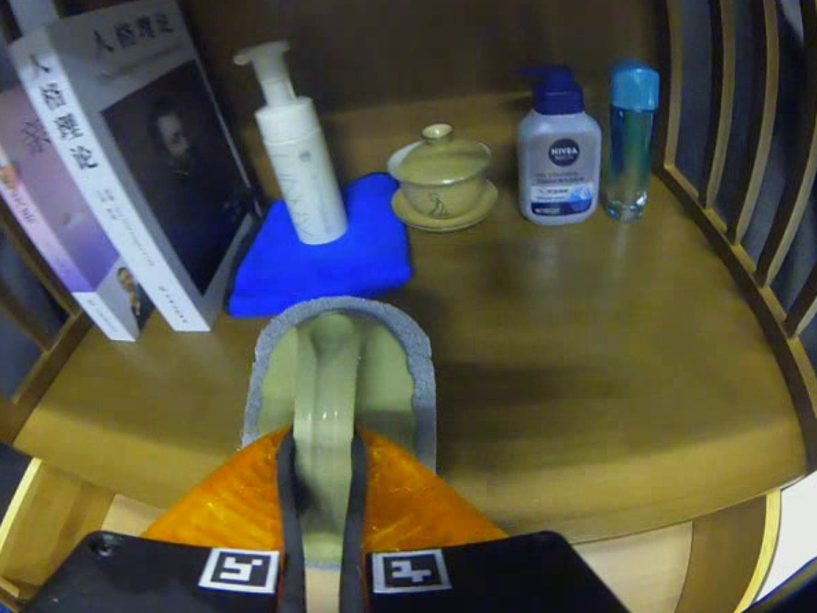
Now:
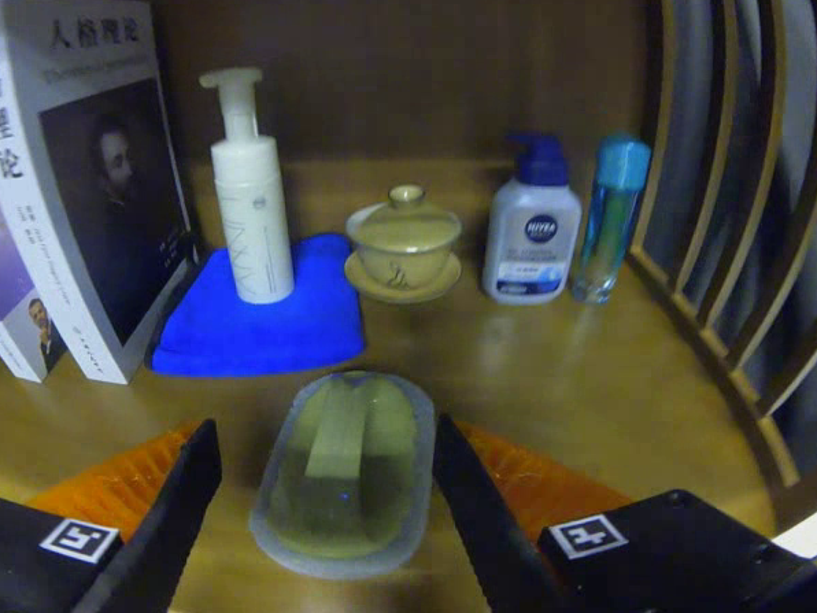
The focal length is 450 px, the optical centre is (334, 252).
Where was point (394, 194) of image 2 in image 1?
[426, 132]
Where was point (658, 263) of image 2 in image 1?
[689, 178]
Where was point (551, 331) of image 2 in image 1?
[592, 248]
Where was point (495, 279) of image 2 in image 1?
[529, 201]
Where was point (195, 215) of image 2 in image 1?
[252, 172]
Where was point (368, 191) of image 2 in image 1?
[404, 131]
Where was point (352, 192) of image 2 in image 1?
[391, 134]
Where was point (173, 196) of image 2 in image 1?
[229, 159]
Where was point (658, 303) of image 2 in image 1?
[691, 218]
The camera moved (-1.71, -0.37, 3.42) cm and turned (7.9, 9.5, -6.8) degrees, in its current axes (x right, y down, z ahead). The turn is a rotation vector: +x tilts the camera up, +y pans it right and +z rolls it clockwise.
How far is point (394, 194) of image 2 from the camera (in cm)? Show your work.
Match in image 1: (426, 132)
Lens distortion: too large to triangulate
Depth ≈ 30.7 cm
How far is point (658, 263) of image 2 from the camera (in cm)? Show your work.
Match in image 1: (689, 178)
Lens distortion: too large to triangulate
Depth ≈ 29.6 cm
